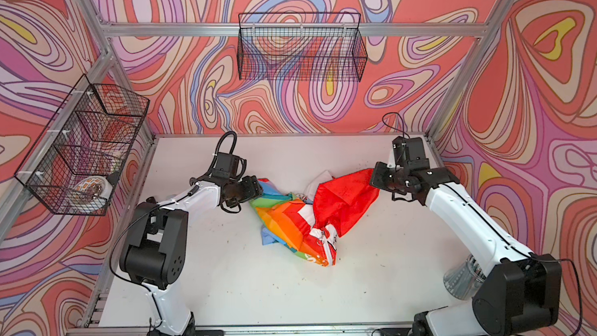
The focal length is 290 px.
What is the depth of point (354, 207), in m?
0.864
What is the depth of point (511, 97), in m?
0.831
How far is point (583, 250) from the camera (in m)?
0.641
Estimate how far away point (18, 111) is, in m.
0.637
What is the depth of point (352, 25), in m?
0.915
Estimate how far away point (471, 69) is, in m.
1.004
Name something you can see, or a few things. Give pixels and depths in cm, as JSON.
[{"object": "round tin in basket", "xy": [93, 191], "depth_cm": 71.7}]
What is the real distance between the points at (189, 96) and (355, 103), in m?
0.643
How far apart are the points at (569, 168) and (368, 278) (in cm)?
54.9
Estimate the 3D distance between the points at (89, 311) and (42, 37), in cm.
73.9
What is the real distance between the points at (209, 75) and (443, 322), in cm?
98.3
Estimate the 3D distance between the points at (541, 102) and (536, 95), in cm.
2.4
